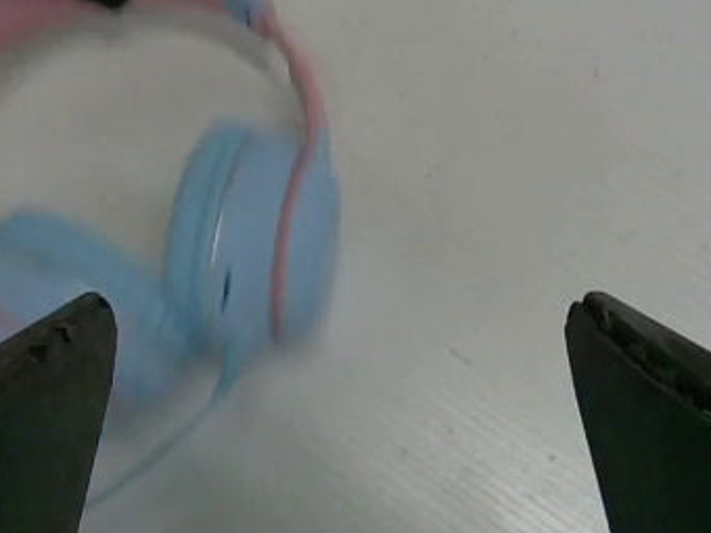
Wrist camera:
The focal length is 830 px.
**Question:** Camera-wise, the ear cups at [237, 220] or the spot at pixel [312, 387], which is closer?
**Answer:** The ear cups at [237, 220] is closer to the camera.

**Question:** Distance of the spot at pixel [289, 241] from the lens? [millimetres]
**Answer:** 288mm or so.

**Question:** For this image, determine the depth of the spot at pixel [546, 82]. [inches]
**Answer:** Around 14.5in.

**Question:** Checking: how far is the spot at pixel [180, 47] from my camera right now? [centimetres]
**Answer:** 38.5cm from the camera.

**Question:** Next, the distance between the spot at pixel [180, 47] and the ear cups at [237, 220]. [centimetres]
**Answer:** They're about 14.4cm apart.

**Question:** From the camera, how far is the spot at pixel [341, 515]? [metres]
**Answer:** It's 0.321m away.

